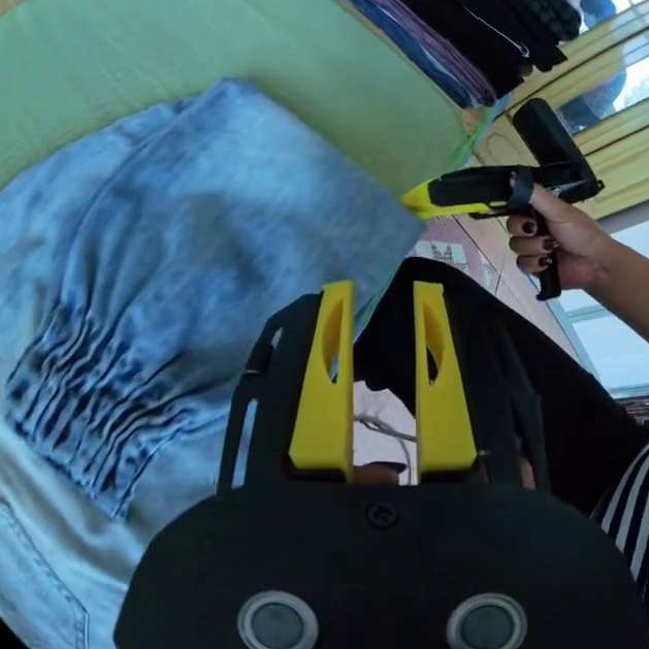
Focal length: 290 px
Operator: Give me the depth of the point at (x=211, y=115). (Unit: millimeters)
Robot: Approximately 208 millimeters.
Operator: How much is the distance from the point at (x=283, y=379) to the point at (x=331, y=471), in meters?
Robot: Best guess: 0.031 meters.
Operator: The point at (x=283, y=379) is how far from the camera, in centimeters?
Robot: About 8.6 centimeters from the camera.
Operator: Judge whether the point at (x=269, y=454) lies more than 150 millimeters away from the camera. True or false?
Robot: False
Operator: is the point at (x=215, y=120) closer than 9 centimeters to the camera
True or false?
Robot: False
